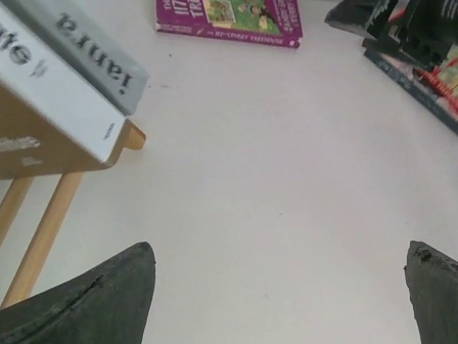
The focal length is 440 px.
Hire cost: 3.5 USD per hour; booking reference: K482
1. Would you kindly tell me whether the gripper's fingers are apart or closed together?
Apart
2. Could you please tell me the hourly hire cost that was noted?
3.5 USD per hour
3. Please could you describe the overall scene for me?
A mostly bare, pale surface is seen from above, with two dark gripper fingers at the bottom corners. Printed items lie around the edges, including a purple one at the top and a grey and white one above light wooden bars on the left. Something black sits in the upper right corner.
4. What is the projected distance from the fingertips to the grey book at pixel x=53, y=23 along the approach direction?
About 0.194 m
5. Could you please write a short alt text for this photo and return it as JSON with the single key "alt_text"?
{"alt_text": "A pale surface seen between two dark gripper fingers, with books and other items around its edges."}
